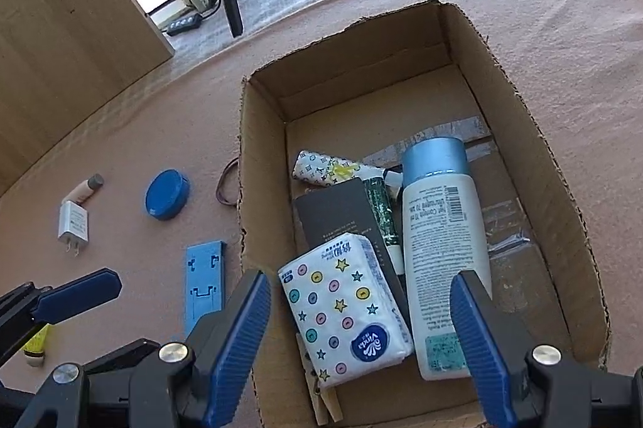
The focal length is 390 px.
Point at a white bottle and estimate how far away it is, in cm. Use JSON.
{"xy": [442, 214], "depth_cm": 21.1}
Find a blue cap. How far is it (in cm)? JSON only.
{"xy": [442, 154], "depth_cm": 23.2}
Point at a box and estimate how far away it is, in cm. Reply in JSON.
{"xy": [407, 72], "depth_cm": 30.2}
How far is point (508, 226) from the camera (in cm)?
22.5
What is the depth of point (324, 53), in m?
0.283
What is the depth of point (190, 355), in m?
0.074
